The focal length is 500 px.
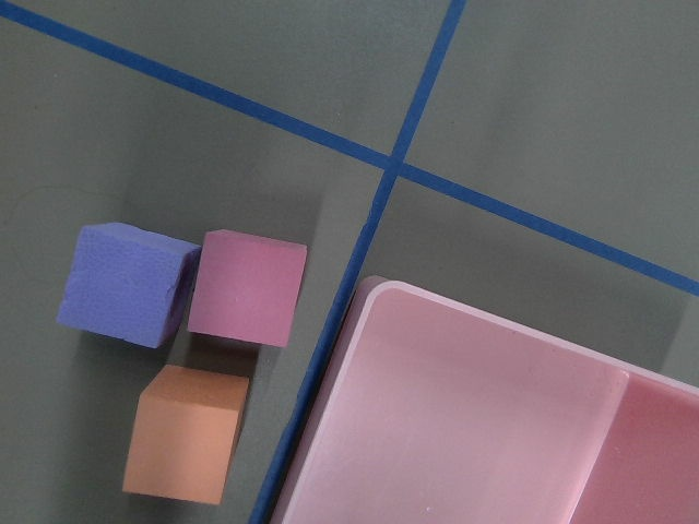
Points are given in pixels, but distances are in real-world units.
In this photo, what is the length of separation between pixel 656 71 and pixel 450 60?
154 millimetres

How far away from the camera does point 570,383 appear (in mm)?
381

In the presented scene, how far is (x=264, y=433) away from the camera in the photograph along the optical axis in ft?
1.20

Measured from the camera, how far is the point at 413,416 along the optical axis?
1.220 ft

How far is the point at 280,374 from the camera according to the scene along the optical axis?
36.3 cm

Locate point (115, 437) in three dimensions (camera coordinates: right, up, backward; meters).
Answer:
(-0.166, -0.126, -0.357)

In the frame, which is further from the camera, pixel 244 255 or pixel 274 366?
pixel 274 366

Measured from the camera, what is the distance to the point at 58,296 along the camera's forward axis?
0.34 meters

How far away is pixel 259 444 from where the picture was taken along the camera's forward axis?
367mm

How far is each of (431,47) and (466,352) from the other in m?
0.22

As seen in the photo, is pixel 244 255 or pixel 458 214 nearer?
pixel 244 255

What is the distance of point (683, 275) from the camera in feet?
1.26

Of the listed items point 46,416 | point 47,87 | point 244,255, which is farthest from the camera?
point 46,416

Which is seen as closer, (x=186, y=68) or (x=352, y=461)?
(x=186, y=68)

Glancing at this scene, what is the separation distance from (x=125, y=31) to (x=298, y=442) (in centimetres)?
30.8

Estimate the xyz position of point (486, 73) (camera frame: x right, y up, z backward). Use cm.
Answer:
(9.6, 13.1, -35.3)

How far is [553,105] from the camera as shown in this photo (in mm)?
360

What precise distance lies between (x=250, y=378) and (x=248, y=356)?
0.02 meters

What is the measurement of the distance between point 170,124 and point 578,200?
0.29 metres

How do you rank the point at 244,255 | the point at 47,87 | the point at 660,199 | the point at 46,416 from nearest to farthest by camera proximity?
the point at 244,255
the point at 47,87
the point at 46,416
the point at 660,199

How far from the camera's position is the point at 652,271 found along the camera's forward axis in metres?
0.38

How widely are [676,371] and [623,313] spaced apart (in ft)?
0.22

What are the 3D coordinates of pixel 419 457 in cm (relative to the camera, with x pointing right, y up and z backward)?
(5.2, -14.8, -37.6)
